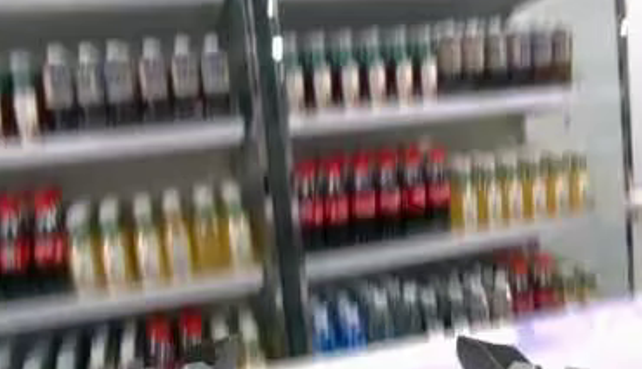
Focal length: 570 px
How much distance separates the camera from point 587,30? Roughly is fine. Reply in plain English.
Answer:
1.6 meters.
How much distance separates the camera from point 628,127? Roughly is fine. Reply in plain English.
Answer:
1.6 meters.
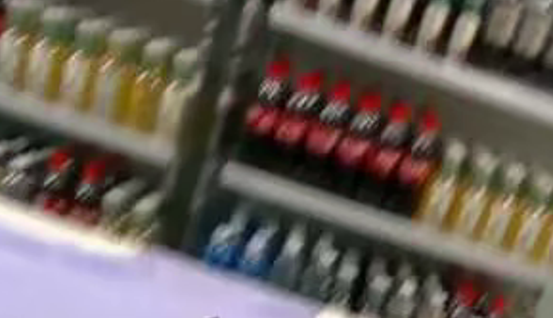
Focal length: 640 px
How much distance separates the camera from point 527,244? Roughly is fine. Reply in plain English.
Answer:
1.2 meters.
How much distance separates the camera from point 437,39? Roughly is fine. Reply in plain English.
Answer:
1.3 meters.
